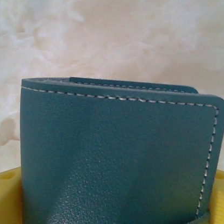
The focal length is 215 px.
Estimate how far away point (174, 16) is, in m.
0.15
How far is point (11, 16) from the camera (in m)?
0.22
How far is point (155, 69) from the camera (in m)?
0.16
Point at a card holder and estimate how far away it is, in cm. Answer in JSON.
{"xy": [117, 153], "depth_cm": 5.9}
